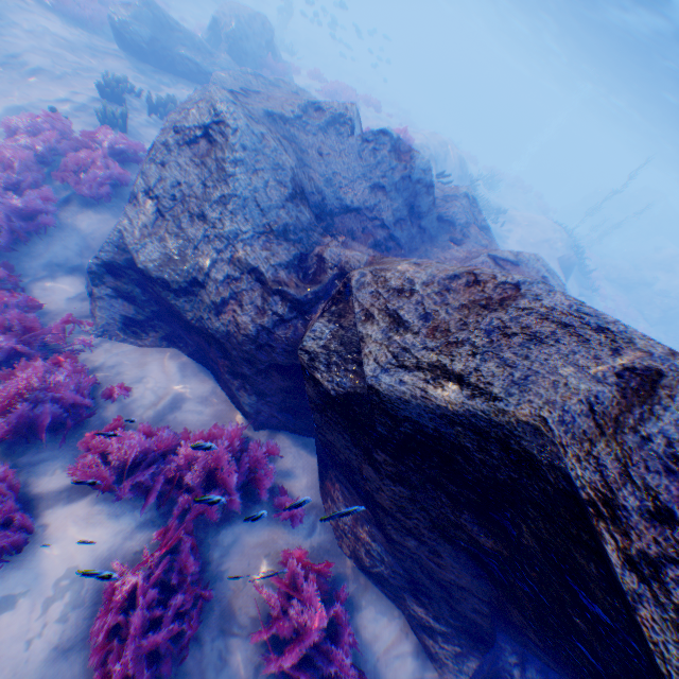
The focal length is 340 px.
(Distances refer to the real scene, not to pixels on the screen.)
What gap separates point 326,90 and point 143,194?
60.2ft

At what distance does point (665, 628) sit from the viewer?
4.66ft

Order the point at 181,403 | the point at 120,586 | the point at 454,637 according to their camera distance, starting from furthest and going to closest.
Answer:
the point at 181,403 → the point at 454,637 → the point at 120,586

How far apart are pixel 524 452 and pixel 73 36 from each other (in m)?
18.6

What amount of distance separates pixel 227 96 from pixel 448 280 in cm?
547

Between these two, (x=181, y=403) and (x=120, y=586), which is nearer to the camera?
(x=120, y=586)

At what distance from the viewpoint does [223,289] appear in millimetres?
4895

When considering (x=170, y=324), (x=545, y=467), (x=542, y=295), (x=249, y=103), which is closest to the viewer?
(x=545, y=467)

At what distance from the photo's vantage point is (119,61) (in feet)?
41.4

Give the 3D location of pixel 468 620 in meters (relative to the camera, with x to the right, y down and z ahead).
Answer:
(1.43, 3.12, 3.78)

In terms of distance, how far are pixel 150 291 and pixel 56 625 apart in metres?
4.34

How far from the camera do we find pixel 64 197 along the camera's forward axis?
7172 mm

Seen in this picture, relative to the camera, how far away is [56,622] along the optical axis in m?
3.20

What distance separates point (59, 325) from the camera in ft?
18.7

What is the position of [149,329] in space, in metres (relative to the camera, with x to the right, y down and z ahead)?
(-3.41, -0.18, 6.07)

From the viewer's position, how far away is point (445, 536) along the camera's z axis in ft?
10.5

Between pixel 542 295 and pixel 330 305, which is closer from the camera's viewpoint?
pixel 542 295

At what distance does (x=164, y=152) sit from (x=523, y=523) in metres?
7.15

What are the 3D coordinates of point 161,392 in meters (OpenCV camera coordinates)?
(-2.79, 0.82, 5.32)

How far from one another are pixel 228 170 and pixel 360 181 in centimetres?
317

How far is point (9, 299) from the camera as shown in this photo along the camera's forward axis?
17.9ft

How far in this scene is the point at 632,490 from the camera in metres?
1.67

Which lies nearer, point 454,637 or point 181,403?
point 454,637
